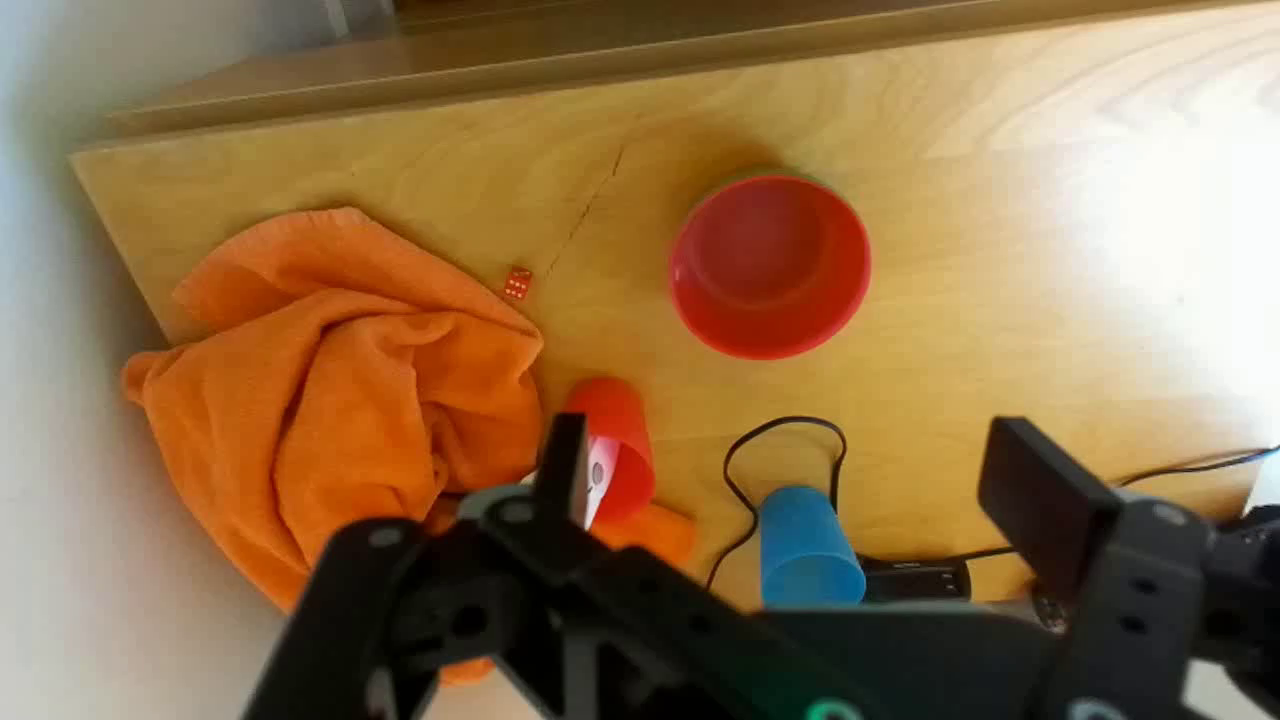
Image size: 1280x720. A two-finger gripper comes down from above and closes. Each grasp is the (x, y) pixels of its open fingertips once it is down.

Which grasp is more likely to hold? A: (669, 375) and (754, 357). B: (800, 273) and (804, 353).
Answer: B

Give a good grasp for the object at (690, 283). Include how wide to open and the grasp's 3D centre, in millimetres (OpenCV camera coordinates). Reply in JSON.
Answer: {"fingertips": [[660, 297], [761, 267]], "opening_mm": 66, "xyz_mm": [42, -50, 461]}

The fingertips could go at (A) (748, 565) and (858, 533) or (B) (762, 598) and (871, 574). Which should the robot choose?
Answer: A

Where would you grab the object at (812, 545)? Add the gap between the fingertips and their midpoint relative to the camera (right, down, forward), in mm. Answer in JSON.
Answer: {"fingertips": [[747, 562], [861, 536]], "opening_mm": 85, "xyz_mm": [118, 138, 541]}

